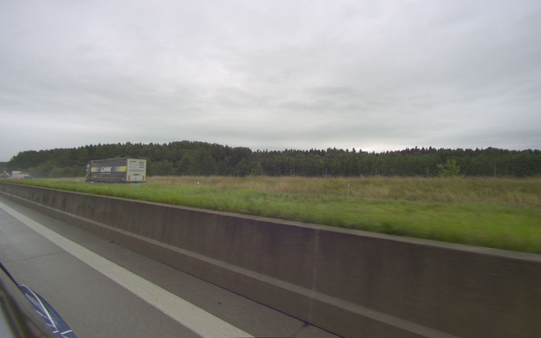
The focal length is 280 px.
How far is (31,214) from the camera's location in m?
10.7

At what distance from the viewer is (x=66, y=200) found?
8655 millimetres

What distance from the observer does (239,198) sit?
6401mm

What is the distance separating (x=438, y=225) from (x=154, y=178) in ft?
122

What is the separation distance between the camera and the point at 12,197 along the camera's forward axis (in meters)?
15.1

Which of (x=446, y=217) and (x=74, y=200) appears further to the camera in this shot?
(x=74, y=200)

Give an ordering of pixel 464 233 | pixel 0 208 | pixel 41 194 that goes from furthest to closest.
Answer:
pixel 0 208, pixel 41 194, pixel 464 233

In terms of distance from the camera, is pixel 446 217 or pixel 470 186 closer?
pixel 446 217

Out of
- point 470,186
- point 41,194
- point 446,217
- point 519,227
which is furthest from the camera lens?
point 470,186

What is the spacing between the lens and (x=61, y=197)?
9.16m

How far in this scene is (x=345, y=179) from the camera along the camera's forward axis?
30480 millimetres

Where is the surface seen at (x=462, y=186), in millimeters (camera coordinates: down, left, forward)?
(1459, -15806, 22634)

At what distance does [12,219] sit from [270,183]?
28.4 m

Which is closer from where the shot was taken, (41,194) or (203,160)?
(41,194)

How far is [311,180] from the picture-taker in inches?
1323

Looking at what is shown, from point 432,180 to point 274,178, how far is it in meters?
18.5

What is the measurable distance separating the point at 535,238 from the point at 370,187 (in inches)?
1041

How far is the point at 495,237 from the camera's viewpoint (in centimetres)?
218

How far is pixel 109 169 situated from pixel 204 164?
27.4 m

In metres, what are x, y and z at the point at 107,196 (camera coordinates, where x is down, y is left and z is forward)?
(0.71, 4.00, 7.09)

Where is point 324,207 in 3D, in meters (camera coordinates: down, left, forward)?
(0.66, -0.99, 4.82)

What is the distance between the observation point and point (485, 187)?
2191cm

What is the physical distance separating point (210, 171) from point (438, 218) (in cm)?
6696
